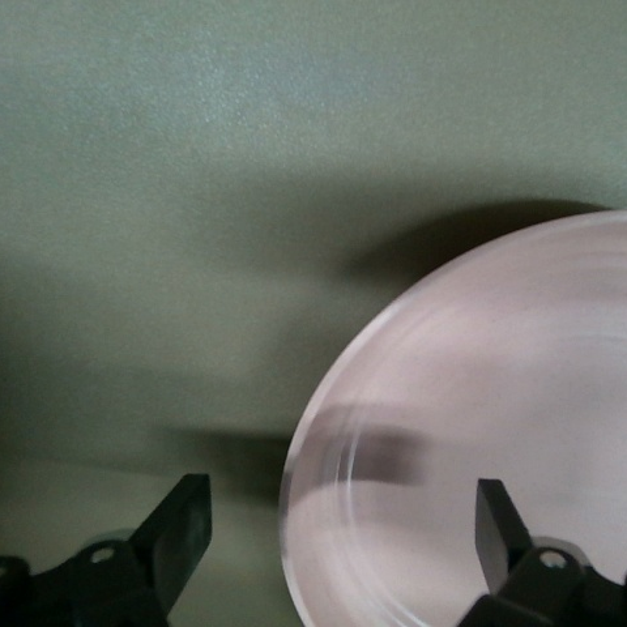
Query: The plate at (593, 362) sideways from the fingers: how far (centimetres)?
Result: Right: 8.2 centimetres
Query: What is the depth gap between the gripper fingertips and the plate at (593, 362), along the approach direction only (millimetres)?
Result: 5 millimetres
